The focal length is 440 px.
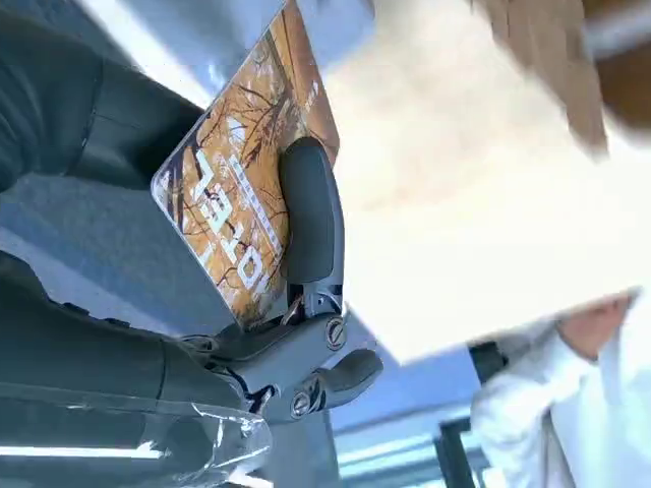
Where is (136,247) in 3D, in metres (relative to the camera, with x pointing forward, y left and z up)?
(1.347, 0.592, -0.011)

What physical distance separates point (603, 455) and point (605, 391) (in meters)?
0.103

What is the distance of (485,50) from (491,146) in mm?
75

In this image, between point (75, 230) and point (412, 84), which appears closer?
point (412, 84)

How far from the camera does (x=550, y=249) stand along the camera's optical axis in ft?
1.373

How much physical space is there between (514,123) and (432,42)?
0.292 feet

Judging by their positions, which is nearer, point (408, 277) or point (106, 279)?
point (408, 277)

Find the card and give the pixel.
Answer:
(242,209)

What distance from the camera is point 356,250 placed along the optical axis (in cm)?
36.9

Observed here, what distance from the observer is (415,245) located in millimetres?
377

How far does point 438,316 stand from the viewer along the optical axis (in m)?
0.484

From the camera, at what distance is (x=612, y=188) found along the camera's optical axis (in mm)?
363

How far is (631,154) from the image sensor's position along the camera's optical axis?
0.336m

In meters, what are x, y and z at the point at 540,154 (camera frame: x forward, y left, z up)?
(0.319, -0.152, 0.064)

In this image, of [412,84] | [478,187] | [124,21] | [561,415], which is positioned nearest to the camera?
[124,21]

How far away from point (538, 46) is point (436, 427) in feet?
11.527

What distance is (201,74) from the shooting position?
0.202m

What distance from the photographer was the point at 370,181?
310mm
